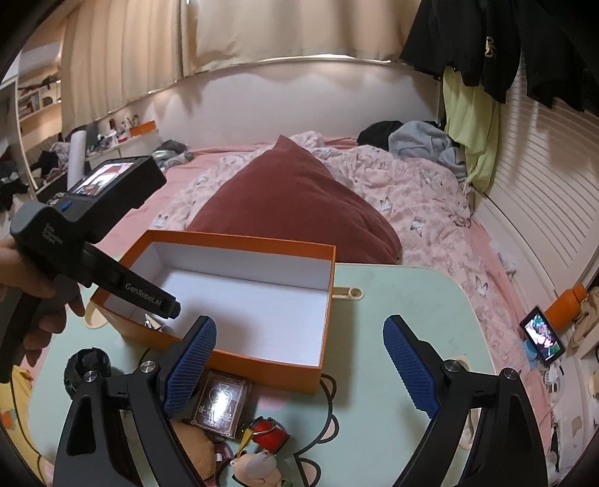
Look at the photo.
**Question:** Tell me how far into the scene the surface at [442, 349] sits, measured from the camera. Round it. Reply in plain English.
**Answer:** The camera depth at the surface at [442, 349] is 0.20 meters.

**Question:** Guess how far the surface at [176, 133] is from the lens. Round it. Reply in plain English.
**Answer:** The surface at [176, 133] sits 1.29 meters from the camera.

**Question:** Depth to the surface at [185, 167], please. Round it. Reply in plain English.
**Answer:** Looking through the camera, the surface at [185, 167] is about 1.21 meters away.

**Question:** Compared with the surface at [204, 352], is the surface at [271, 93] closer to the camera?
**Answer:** nope

